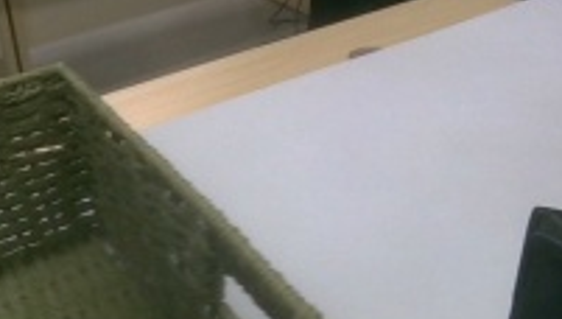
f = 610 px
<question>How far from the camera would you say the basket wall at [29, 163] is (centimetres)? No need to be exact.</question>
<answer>Close to 31 cm.</answer>
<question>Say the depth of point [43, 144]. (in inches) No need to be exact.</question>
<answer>Roughly 12 in.</answer>
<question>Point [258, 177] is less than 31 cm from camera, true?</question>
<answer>nope</answer>
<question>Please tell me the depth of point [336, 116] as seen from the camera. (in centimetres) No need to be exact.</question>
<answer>About 51 cm from the camera.</answer>
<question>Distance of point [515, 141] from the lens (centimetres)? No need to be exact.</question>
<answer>Looks like 50 cm.</answer>
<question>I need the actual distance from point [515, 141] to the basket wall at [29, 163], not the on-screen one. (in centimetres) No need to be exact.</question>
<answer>Around 36 cm.</answer>
